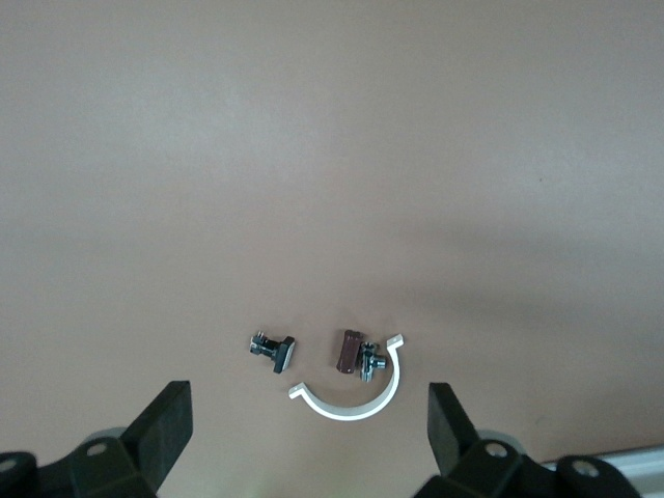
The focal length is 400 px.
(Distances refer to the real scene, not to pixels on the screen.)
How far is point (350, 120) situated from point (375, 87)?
2.20 inches

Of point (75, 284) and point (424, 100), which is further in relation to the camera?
point (75, 284)

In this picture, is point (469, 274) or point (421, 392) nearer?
point (469, 274)

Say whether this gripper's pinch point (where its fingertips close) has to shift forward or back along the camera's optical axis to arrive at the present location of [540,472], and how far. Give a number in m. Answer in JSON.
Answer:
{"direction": "back", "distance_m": 0.060}

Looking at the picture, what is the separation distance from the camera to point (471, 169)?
572mm

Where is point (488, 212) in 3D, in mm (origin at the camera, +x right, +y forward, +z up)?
(222, 583, 60)

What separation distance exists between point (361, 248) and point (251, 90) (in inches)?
10.73

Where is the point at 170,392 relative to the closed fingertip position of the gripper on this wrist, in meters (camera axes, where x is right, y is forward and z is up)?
(-0.046, -0.027, 0.015)

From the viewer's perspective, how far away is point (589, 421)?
0.64 metres

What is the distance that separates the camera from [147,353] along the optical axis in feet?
2.11

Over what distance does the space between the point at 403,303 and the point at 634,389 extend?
15.54 inches

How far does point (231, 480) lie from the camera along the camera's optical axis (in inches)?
26.93

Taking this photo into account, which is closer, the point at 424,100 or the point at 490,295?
the point at 424,100

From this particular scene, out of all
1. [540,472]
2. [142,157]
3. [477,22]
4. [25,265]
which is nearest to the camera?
[540,472]

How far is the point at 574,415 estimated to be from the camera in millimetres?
641

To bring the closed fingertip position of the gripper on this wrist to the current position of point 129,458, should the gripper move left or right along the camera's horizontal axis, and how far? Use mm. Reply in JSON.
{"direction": "left", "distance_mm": 42}

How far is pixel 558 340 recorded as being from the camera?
618 mm

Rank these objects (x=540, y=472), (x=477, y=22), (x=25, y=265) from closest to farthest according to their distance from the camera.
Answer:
(x=540, y=472) → (x=477, y=22) → (x=25, y=265)

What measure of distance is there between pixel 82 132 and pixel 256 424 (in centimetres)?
52.3

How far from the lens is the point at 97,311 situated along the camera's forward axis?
24.89 inches

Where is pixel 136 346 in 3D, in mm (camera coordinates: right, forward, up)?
(-319, 642, -149)

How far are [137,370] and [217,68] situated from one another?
19.06 inches

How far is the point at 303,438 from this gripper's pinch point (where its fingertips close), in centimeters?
55.7

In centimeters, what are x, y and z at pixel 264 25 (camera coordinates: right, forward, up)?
(-9.7, 54.3, 31.0)

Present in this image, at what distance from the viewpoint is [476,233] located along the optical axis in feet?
1.93

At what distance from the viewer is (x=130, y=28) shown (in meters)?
0.55

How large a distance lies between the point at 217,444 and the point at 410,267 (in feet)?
1.44
